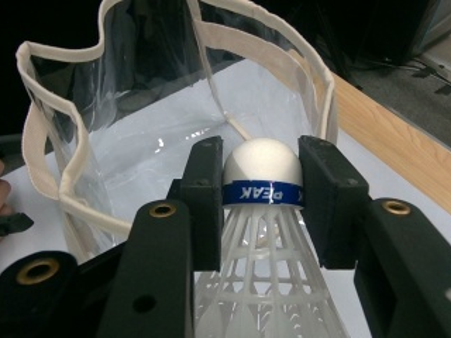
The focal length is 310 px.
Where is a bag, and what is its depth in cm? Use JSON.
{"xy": [169, 95], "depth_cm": 48.3}
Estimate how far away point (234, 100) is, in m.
0.477
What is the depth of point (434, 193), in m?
0.386
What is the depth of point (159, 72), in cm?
41.4
